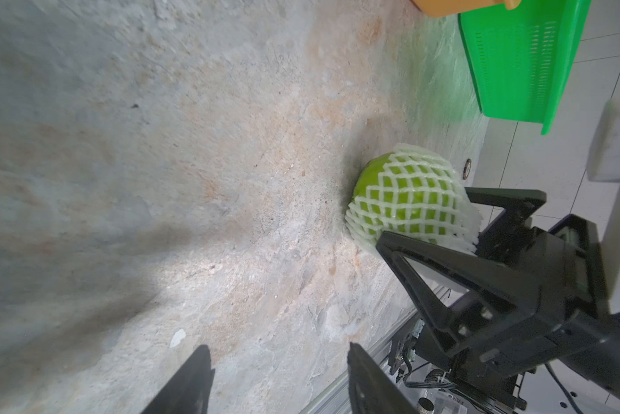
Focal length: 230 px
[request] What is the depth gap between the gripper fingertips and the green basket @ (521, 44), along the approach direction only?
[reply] 9.9 inches
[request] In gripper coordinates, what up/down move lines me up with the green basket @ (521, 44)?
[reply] Up by 5.3 inches
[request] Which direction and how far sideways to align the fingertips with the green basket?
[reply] Right by 10.5 inches
